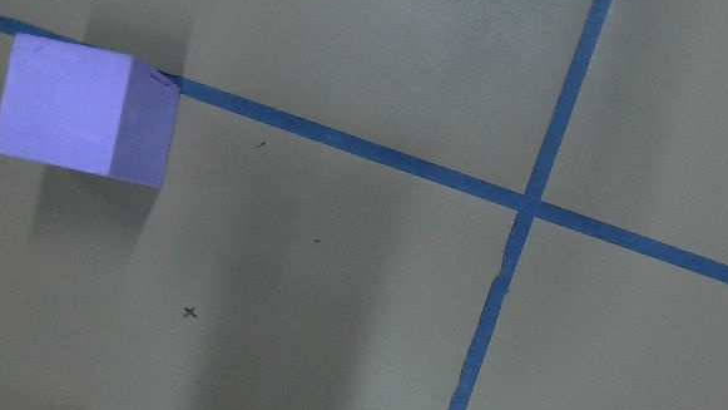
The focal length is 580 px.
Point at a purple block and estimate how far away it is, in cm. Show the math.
Position in the image: (84, 109)
Edges: (76, 168), (101, 49)
Apparent span = sqrt((101 - 76)^2 + (168 - 49)^2) = 122 px
Actual span ≈ 5.8 cm
Depth = focal length * actual span / apparent span = 580 * 5.8 / 122 = 27.6 cm
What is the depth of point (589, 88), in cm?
33.4
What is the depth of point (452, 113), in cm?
33.5
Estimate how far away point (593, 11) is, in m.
0.33
